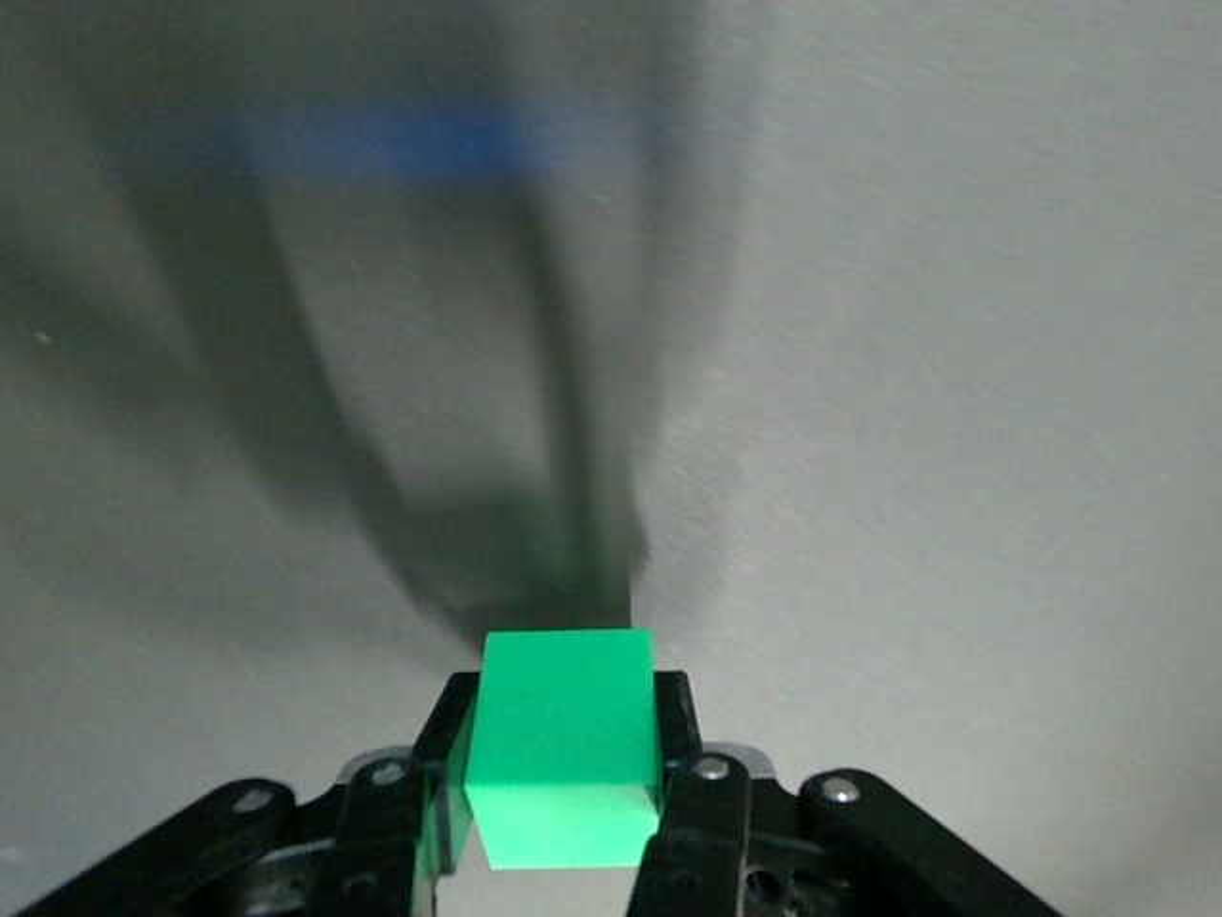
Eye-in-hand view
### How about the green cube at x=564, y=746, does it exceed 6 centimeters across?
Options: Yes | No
No

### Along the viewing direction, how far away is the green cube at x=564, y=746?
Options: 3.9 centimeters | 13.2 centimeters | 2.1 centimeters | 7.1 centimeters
13.2 centimeters

